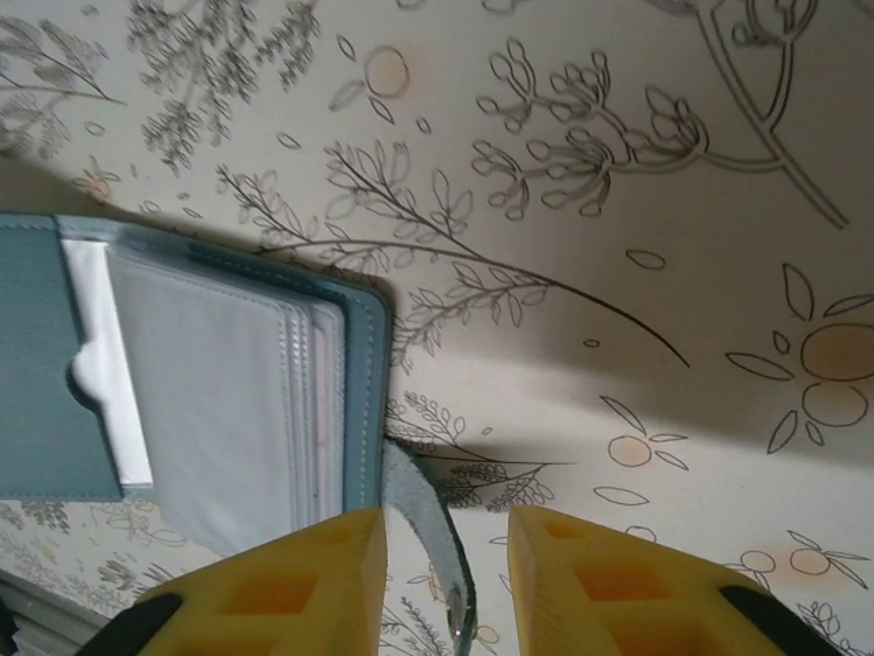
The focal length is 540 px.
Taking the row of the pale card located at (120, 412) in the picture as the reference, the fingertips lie below it.
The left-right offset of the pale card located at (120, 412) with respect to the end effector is 10 centimetres to the left.
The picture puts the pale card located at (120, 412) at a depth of 17 centimetres.
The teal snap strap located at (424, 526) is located 4 centimetres from the end effector's fingertips.
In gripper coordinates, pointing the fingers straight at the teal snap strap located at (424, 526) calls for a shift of 1 centimetre to the left and 3 centimetres down.
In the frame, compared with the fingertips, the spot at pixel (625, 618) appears lower.
